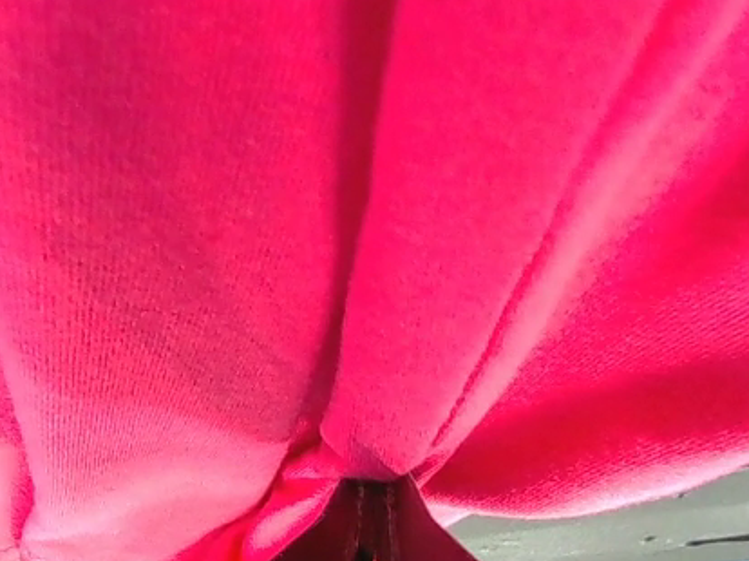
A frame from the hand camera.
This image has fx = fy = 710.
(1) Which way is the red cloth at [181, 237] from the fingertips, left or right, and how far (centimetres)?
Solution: 2.5 cm to the left, approximately.
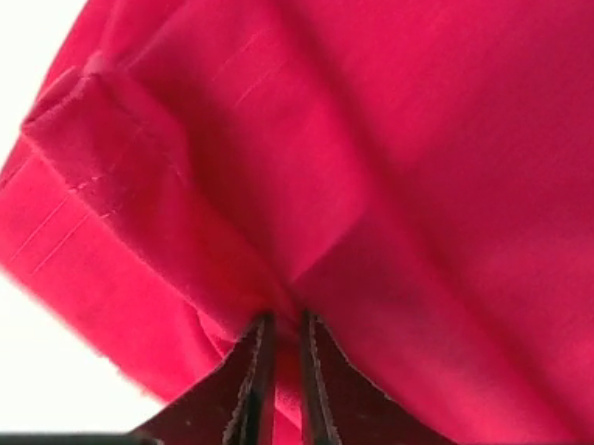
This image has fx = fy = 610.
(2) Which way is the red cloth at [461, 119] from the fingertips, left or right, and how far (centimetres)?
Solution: 3.6 cm to the right, approximately.
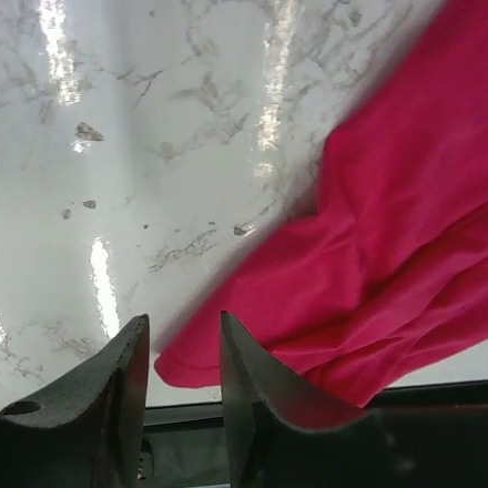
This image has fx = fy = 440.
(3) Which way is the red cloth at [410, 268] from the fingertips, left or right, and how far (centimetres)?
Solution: 11.6 cm to the right, approximately.
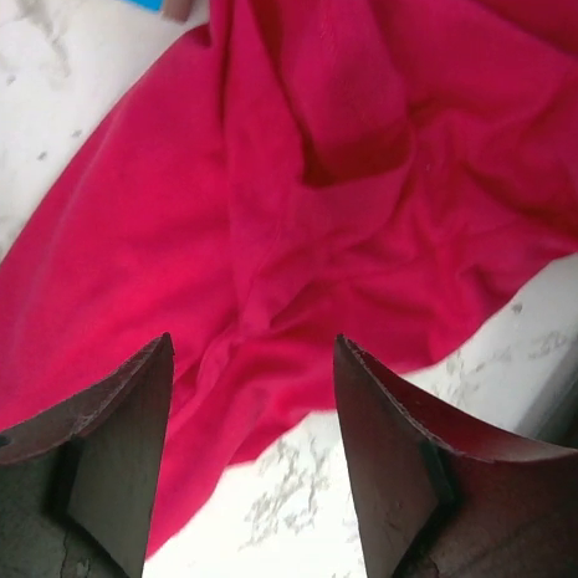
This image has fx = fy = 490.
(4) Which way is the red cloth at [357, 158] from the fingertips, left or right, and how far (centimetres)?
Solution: 4.2 cm to the right, approximately.
